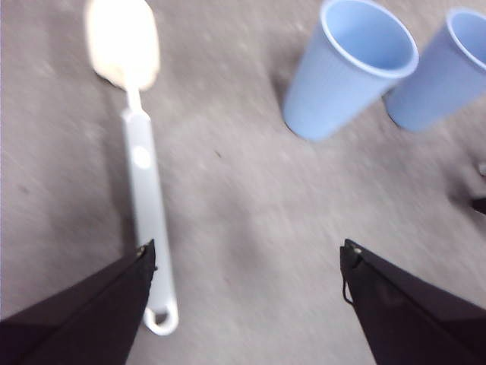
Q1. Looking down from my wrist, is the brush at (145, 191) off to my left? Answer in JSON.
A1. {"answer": true}

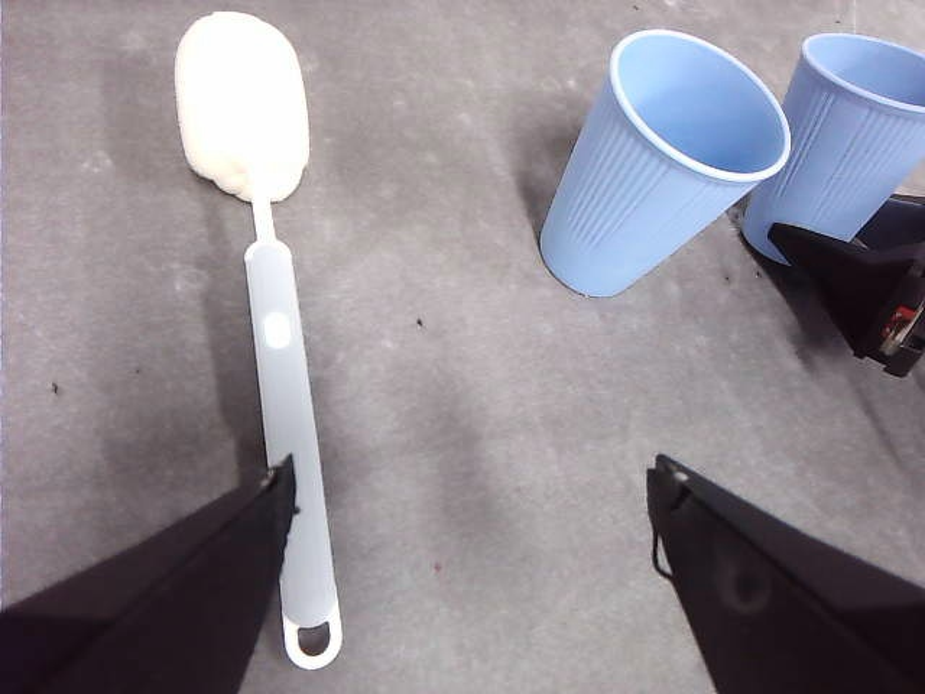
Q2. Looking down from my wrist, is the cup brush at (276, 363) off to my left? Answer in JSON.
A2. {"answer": true}

